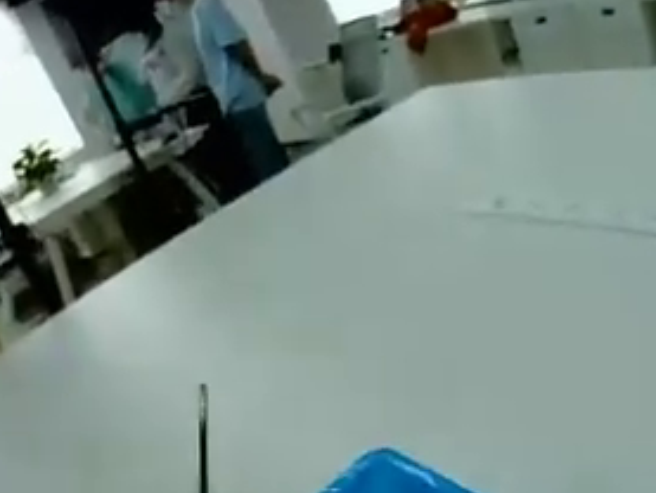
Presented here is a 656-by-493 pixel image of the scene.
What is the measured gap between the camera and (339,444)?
0.279 meters

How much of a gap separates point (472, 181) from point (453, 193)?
3.6 cm

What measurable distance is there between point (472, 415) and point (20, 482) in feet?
1.117

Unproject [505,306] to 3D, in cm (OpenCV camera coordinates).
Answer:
(12.9, 4.0, 34.3)

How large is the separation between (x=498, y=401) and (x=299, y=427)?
12.5 centimetres

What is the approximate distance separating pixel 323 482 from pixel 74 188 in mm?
2193

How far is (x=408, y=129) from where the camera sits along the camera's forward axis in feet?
2.789

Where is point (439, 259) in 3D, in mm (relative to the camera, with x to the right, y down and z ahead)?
(99, 10, 435)

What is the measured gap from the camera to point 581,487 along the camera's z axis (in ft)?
0.651

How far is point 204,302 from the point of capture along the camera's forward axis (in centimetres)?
51.2

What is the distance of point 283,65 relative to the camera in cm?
376.0

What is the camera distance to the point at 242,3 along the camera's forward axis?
3.622 m

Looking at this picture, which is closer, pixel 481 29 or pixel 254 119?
pixel 254 119

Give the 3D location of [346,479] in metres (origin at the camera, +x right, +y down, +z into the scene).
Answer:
(0.012, 0.094, 0.191)

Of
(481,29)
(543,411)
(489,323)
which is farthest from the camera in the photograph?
(481,29)

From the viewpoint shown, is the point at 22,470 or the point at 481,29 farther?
the point at 481,29

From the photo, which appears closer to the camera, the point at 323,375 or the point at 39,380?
the point at 323,375

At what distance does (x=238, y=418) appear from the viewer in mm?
325

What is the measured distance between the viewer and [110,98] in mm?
1632

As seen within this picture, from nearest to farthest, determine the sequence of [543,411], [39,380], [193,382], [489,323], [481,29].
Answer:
1. [543,411]
2. [489,323]
3. [193,382]
4. [39,380]
5. [481,29]

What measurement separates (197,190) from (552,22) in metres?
1.967

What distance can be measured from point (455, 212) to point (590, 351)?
251 millimetres

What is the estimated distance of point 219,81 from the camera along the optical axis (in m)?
2.132
